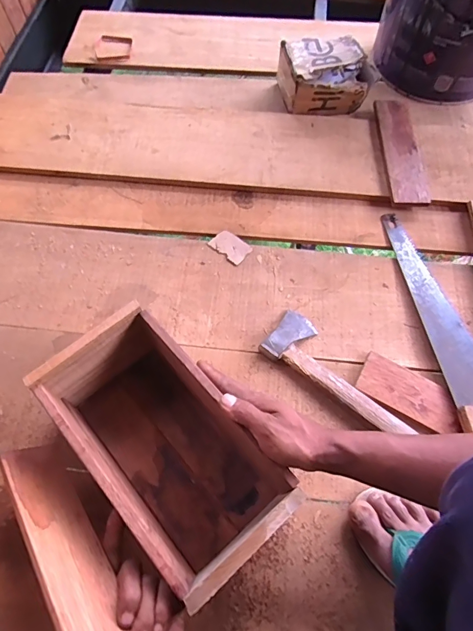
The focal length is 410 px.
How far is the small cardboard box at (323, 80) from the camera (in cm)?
79.5
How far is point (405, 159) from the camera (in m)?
0.754
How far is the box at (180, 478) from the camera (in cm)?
47.9
